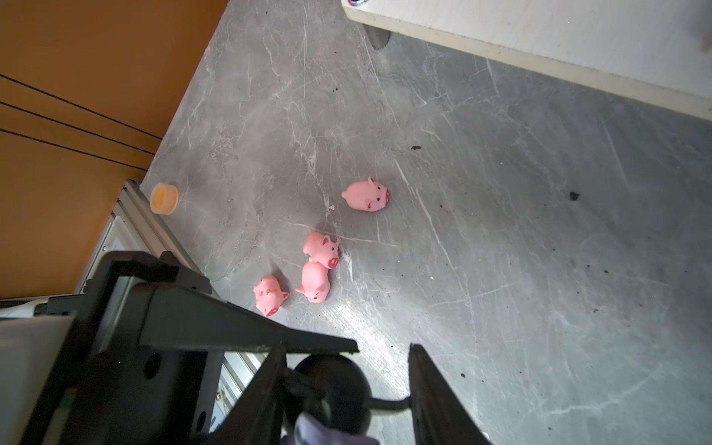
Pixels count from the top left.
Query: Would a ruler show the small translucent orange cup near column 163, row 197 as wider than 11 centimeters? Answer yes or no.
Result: No.
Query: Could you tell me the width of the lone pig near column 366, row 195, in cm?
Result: About 4.6 centimeters.
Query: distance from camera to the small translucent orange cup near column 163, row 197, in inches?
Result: About 17.0 inches.
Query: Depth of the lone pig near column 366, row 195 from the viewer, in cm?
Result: About 26.3 centimeters.
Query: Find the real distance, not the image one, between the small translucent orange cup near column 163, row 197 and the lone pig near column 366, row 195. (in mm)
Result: About 377 millimeters.
